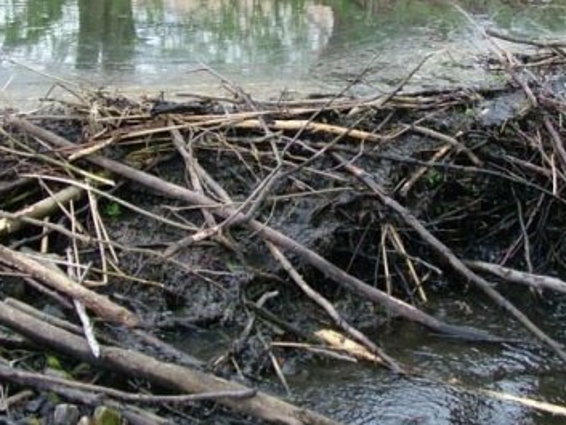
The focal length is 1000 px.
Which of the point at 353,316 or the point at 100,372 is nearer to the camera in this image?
the point at 100,372

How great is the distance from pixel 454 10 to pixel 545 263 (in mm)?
4964

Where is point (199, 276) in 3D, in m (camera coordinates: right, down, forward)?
(-0.35, 0.27, 4.25)

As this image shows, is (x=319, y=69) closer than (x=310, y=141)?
No

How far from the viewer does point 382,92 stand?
5469mm

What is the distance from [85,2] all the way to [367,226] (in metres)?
6.25

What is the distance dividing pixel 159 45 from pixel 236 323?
4.14 m

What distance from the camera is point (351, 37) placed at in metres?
8.13

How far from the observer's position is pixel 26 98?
5.85 m

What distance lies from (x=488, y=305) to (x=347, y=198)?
0.78 m

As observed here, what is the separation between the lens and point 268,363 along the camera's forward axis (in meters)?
3.92

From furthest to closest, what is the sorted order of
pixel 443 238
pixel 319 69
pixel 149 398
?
pixel 319 69 → pixel 443 238 → pixel 149 398

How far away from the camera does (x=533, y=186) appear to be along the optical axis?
4.70 metres

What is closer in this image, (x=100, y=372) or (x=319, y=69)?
(x=100, y=372)

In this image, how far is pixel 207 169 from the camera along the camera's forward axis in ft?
15.3

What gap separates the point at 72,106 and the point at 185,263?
122cm

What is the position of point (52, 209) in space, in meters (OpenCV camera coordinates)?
(-0.99, -0.01, 4.27)

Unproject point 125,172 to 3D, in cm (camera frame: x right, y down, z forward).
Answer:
(-69, -18, 440)

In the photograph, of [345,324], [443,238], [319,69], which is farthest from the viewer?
[319,69]

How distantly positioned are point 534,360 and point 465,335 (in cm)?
28

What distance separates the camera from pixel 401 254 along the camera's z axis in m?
4.49

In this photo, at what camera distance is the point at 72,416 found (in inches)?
128

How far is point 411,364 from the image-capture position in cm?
404
